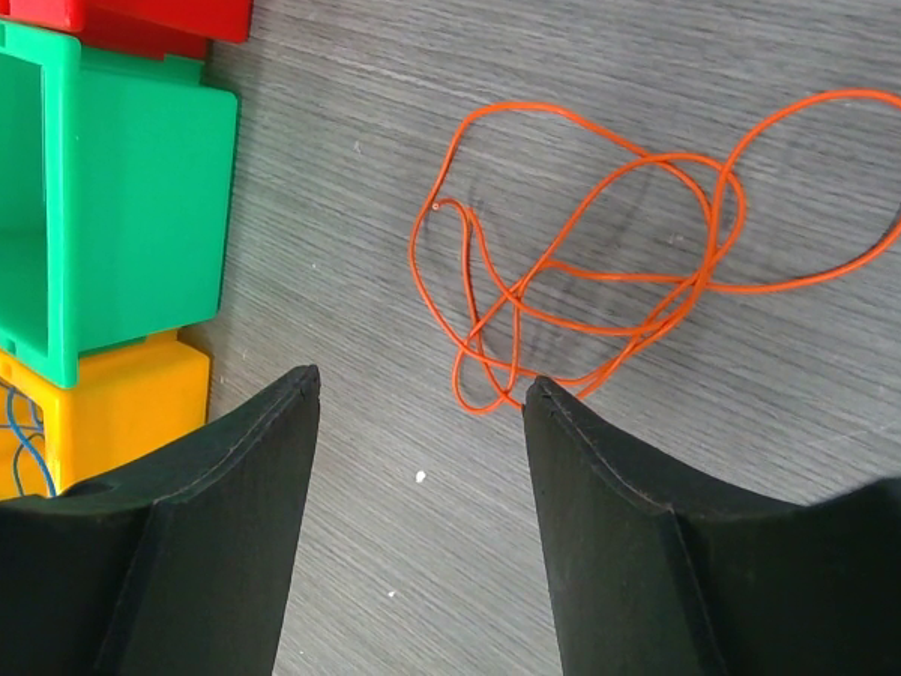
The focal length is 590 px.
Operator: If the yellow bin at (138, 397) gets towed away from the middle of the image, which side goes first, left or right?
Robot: left
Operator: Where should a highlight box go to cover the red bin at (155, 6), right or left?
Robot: left
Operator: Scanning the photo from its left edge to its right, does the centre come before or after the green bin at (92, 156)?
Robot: after
